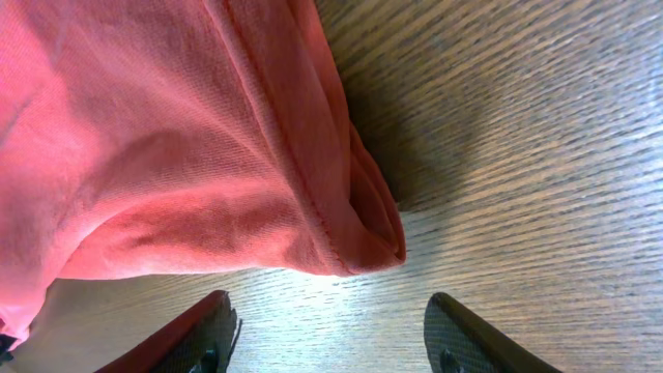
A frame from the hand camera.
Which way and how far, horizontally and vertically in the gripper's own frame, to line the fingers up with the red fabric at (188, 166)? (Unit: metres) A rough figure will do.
You'd move 0.04 m left and 0.03 m up.
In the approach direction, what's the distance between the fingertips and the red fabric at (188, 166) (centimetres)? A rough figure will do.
3 cm more.
